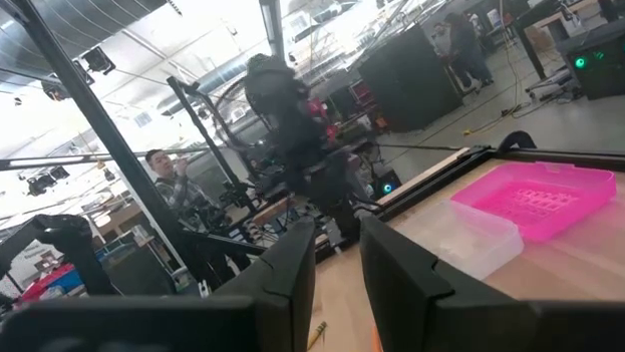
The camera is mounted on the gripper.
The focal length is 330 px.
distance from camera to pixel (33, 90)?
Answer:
About 2902 mm.
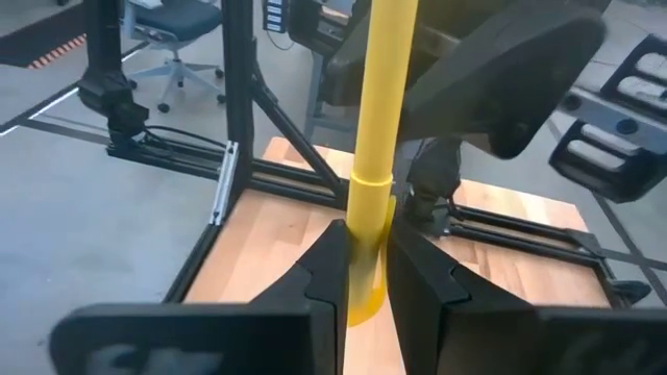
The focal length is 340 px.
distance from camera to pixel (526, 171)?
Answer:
About 2403 mm.
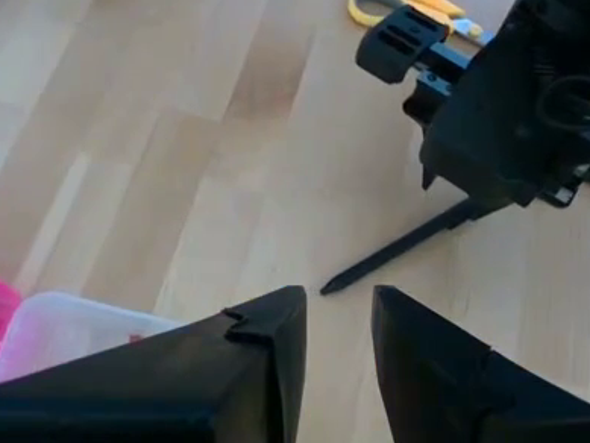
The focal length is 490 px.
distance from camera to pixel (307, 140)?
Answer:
About 368 mm.
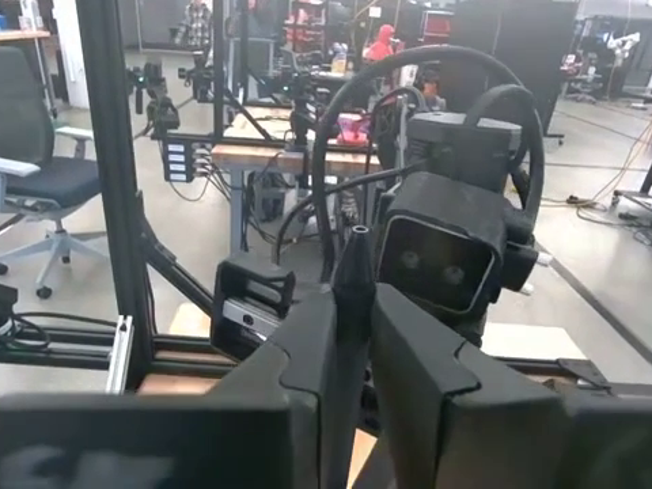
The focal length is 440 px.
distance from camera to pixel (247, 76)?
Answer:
About 2422 mm.
